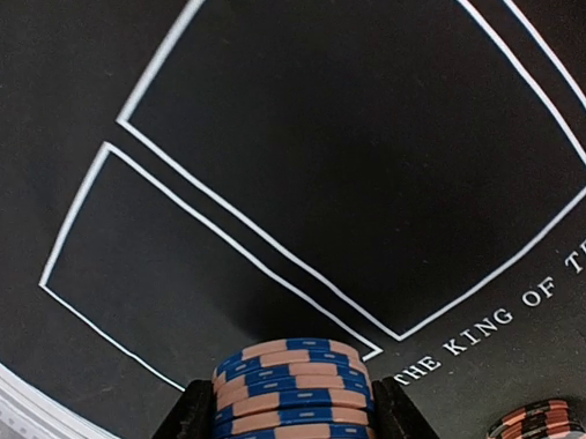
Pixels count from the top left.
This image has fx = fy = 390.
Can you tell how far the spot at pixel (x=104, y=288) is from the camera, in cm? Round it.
Close to 12cm.
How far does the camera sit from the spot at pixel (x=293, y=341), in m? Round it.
It's about 0.09m away.
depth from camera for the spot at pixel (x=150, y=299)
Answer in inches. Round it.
It's 5in away.
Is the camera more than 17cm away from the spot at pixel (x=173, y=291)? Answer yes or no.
no
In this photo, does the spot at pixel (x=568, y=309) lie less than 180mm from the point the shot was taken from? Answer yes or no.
yes
